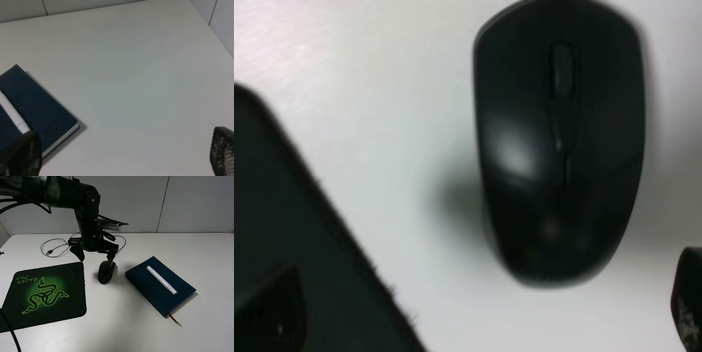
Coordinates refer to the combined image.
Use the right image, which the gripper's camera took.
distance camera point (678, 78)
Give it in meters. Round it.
approximately 0.18 m
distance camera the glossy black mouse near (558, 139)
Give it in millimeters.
approximately 152 mm
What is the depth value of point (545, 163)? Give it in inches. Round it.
approximately 6 in
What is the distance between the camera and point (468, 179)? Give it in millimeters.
approximately 186 mm
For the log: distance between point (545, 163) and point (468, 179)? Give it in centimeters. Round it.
approximately 4 cm
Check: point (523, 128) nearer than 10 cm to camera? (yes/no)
no
